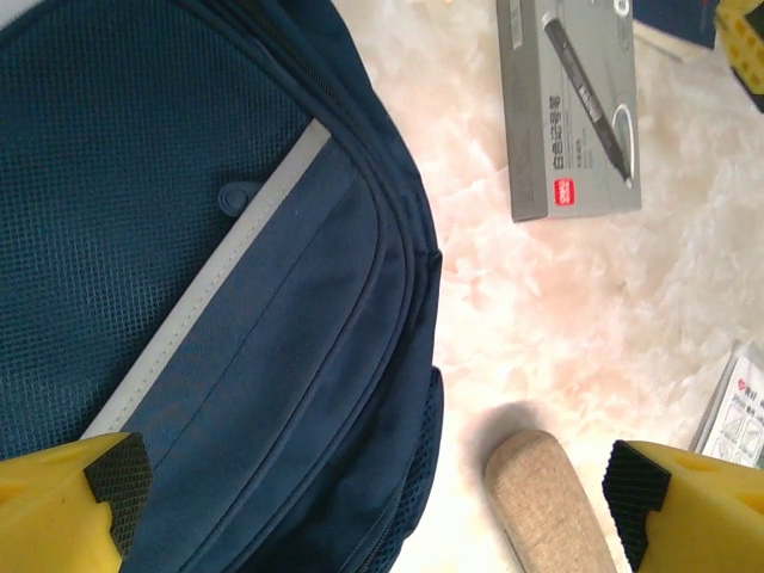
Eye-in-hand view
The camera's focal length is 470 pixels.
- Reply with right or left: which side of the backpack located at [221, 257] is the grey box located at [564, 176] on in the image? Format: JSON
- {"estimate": "right"}
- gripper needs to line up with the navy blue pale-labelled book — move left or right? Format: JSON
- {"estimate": "right"}
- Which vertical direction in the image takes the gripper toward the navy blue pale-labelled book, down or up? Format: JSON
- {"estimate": "up"}
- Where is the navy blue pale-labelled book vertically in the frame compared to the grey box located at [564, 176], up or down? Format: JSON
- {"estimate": "up"}
